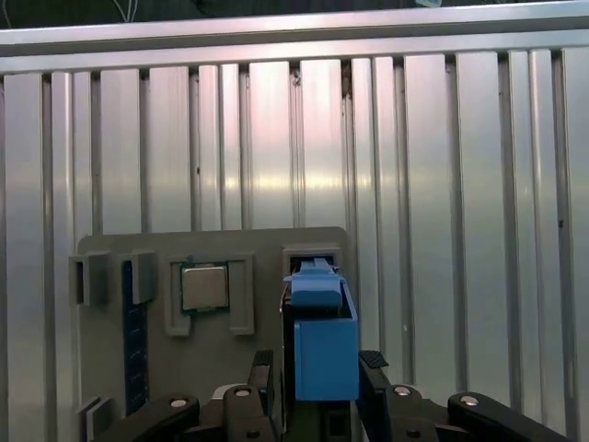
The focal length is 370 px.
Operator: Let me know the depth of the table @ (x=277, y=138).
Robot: ~0.284 m.
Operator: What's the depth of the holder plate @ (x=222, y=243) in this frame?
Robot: ~0.274 m.
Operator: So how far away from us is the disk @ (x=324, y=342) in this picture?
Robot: ~0.119 m.
